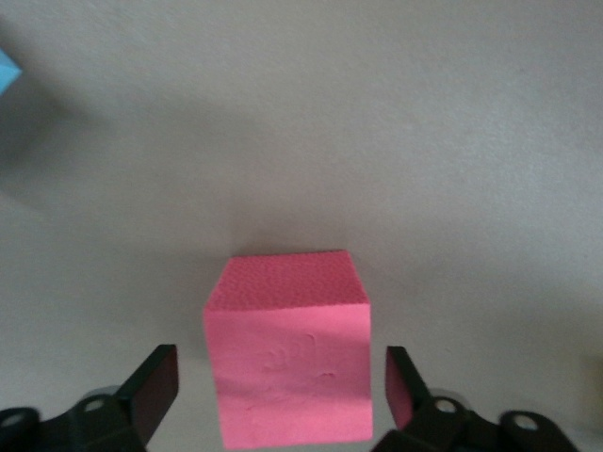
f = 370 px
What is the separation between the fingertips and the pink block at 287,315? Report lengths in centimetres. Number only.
4.9
